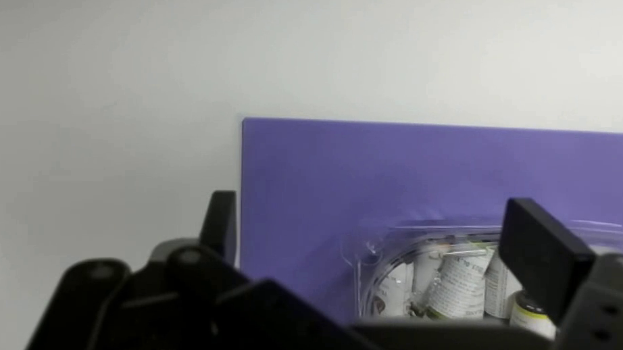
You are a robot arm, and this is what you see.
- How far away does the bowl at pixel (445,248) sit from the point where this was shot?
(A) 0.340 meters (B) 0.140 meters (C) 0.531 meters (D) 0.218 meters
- A
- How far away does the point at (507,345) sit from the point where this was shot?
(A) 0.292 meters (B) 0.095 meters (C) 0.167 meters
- B
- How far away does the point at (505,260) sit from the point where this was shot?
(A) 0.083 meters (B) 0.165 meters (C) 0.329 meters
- B
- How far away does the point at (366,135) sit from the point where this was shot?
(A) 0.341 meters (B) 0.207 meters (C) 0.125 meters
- A
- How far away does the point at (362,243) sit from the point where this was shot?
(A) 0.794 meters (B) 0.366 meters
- B
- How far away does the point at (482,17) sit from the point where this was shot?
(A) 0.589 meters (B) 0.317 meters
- B
